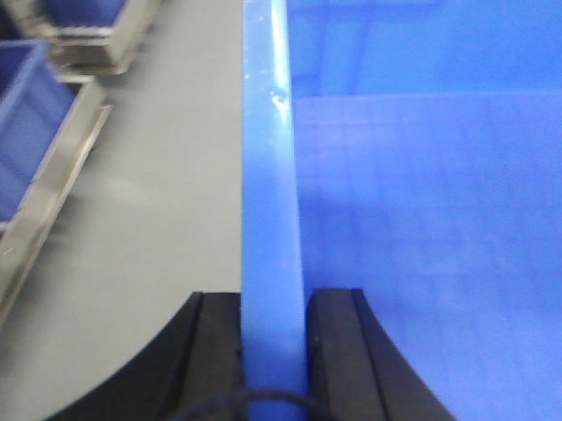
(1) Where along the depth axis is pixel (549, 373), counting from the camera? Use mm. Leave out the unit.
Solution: 279
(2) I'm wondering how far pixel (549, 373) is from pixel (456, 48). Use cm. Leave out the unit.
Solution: 20.6
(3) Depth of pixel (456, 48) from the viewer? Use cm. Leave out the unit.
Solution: 30.3
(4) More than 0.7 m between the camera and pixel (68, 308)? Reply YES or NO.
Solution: YES
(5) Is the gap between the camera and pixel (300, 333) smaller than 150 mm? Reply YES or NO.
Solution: YES
